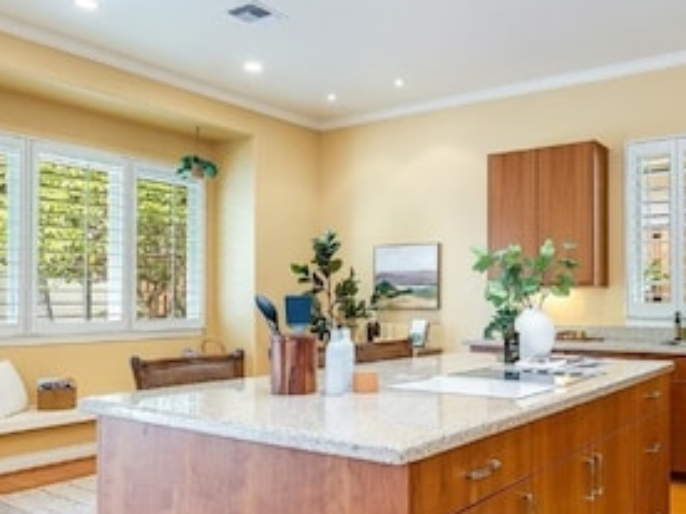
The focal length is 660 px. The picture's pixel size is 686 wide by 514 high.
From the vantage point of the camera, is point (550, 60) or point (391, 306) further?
point (391, 306)

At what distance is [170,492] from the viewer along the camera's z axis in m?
1.83

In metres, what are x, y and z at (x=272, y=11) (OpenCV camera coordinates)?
(-0.39, -1.53, 4.44)

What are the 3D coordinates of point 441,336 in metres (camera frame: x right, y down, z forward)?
(0.93, 0.74, 6.02)

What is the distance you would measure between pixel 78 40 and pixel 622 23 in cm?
376

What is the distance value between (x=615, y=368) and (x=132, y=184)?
476 centimetres

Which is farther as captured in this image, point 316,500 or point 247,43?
point 247,43

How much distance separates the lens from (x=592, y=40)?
4.50 m

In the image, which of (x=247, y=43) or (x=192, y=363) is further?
(x=247, y=43)

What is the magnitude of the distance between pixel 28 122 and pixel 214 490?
4.66 metres

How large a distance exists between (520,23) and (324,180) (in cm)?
312

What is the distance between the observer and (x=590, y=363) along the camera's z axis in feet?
8.98

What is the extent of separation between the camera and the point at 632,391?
2.46 meters

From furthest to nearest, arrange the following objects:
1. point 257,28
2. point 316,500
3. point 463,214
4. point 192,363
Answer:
point 463,214
point 257,28
point 192,363
point 316,500

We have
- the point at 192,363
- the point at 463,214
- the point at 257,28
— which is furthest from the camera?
the point at 463,214

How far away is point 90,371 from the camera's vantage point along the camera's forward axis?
5.87 m

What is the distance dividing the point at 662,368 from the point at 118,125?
16.3 ft

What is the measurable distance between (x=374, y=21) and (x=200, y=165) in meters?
2.55

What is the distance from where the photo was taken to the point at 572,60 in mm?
4903

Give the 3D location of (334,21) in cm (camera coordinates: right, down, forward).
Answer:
(-1, -153, 452)

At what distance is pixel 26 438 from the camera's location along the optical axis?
5188mm

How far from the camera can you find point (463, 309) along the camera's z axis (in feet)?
19.2

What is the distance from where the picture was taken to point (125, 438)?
6.49 feet
